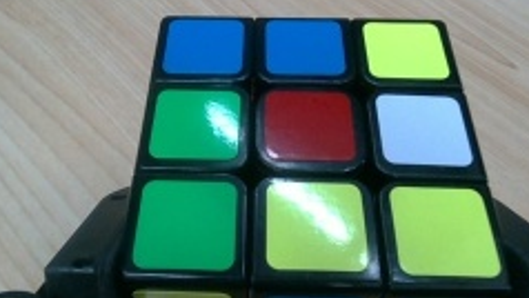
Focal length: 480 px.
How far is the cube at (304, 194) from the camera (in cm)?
7.2
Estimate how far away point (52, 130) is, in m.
0.174
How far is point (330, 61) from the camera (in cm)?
8.5
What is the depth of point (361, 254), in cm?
6.9
